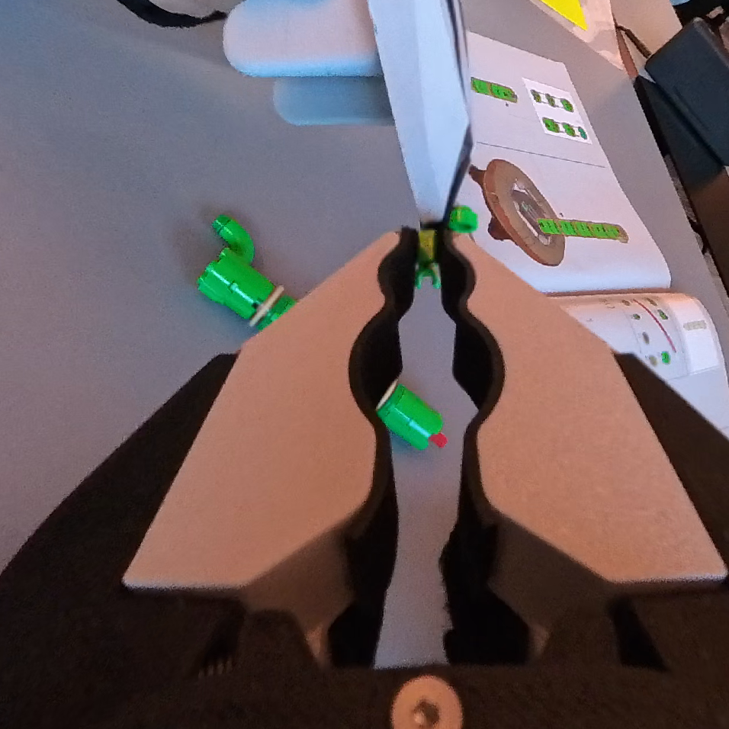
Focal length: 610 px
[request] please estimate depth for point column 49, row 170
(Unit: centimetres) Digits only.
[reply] 20.8
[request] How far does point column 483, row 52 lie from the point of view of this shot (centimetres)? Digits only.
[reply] 37.6
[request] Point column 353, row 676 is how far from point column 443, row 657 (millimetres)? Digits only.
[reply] 177
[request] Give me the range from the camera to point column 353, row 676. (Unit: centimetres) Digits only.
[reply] 5.7
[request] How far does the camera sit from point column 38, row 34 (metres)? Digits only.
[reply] 0.223
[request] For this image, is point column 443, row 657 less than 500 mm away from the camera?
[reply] Yes.
